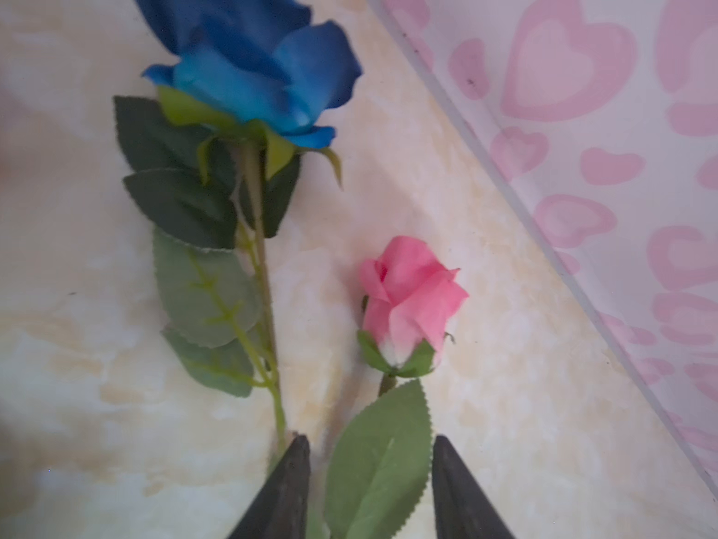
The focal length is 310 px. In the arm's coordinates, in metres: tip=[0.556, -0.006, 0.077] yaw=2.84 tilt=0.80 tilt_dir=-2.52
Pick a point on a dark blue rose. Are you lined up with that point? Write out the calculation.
Dark blue rose: pixel (253, 71)
Spot straight below the gripper: (301, 405)
Gap right in the picture ≈ -0.038 m
Gap up in the picture ≈ 0.111 m
Picture right, in the arm's axes = (cos(yaw), sin(yaw)) = (cos(2.84), sin(2.84)) = (-0.955, 0.297)
Picture up, in the arm's axes = (-sin(yaw), cos(yaw)) = (-0.297, -0.955)
Move = gap right × picture right + gap up × picture up = -0.038 × (-0.955, 0.297) + 0.111 × (-0.297, -0.955) = (0.003, -0.117) m
Target = tip + move = (0.556, -0.006) + (0.003, -0.117) = (0.559, -0.123) m
Length of the move = √(0.003² + (-0.117)²) = 0.117 m
Lined up (within 0.02 m)? 0.117 ≥ 0.02, so no
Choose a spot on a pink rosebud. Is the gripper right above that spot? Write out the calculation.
Pink rosebud: pixel (409, 302)
Spot straight below the gripper: (301, 405)
Gap right in the picture ≈ 0.032 m
Gap up in the picture ≈ 0.045 m
Picture right, in the arm's axes = (cos(yaw), sin(yaw)) = (cos(2.84), sin(2.84)) = (-0.955, 0.297)
Picture up, in the arm's axes = (-sin(yaw), cos(yaw)) = (-0.297, -0.955)
Move = gap right × picture right + gap up × picture up = 0.032 × (-0.955, 0.297) + 0.045 × (-0.297, -0.955) = (-0.044, -0.033) m
Target = tip + move = (0.556, -0.006) + (-0.044, -0.033) = (0.512, -0.039) m
Length of the move = √((-0.044)² + (-0.033)²) = 0.055 m
Lined up (within 0.02 m)? 0.055 ≥ 0.02, so no
